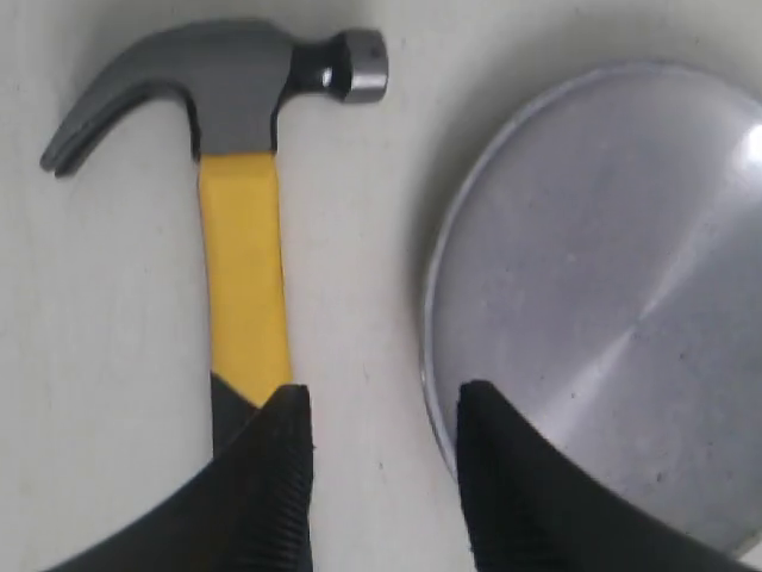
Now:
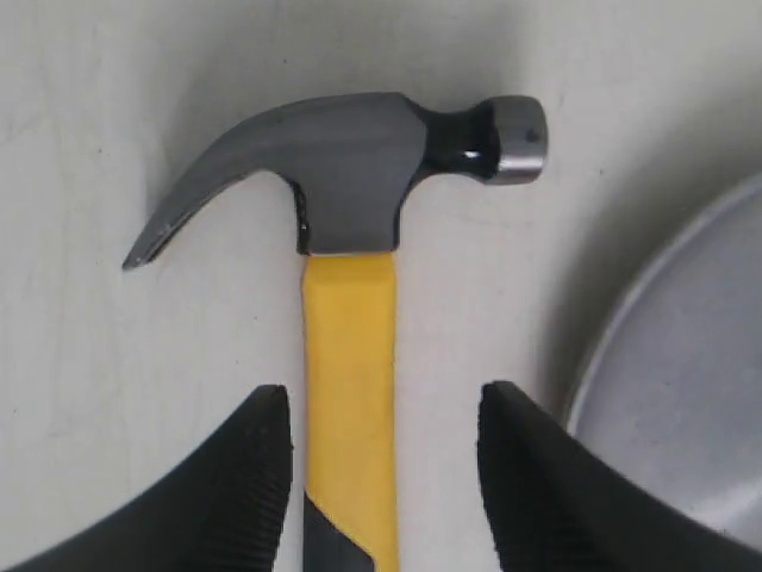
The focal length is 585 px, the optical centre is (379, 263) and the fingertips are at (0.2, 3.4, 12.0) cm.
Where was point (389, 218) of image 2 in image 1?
[267, 123]
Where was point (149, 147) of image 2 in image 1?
[60, 83]
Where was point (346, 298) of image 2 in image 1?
[236, 189]
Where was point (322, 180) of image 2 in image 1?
[208, 87]
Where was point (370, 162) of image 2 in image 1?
[247, 75]
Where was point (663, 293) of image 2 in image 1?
[492, 186]
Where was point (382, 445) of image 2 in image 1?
[276, 313]
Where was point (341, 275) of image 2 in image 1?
[230, 171]
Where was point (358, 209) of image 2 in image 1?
[240, 114]
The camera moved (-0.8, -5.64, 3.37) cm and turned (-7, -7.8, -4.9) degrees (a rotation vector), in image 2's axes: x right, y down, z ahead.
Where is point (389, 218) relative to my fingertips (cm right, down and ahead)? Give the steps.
Same point in image 1: (267, 123)
Lens distortion: small
Corrected for the turn = (267, 123) rotated by (7, 7.8, 4.9) degrees = (361, 42)
Parallax in y = 42 - 218 = -176 px
Pixels from centre = 42 - 263 = -221 px
Depth = (focal length * move down - pixels from centre * move ahead) / parallax = (585 * (-5.64) - (-221) * 3.37) / (-176) = (-3299.4 - (-744.77)) / (-176) = -2554.63 / (-176) = 14.5 cm
Right of the camera = (x - centre x) * depth / focal length = (389 - 379) * 14.5 / 585 = 0.2 cm
Down from the camera = (y - centre y) * depth / focal length = (218 - 263) * 14.5 / 585 = -1.1 cm
Offset = (right, down, depth) - fingertips = (0.2, -1.1, 14.5) - (0.2, 3.4, 12.0) = (0.0, -4.5, 2.5) cm
If I closed now, would that point be between the fingertips? no
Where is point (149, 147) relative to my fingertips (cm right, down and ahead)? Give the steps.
Same point in image 1: (60, 83)
Lens distortion: small
Corrected for the turn = (60, 83) rotated by (7, 7.8, 4.9) degrees = (163, -8)
Parallax in y = -8 - 147 = -155 px
Pixels from centre = -8 - 263 = -271 px
Depth = (focal length * move down - pixels from centre * move ahead) / parallax = (585 * (-5.64) - (-271) * 3.37) / (-155) = (-3299.4 - (-913.27)) / (-155) = -2386.13 / (-155) = 15.4 cm
Right of the camera = (x - centre x) * depth / focal length = (149 - 379) * 15.4 / 585 = -6.1 cm
Down from the camera = (y - centre y) * depth / focal length = (147 - 263) * 15.4 / 585 = -3.1 cm
Offset = (right, down, depth) - fingertips = (-6.1, -3.1, 15.4) - (0.2, 3.4, 12.0) = (-6.3, -6.5, 3.4) cm
If I closed now, would that point be between the fingertips? no
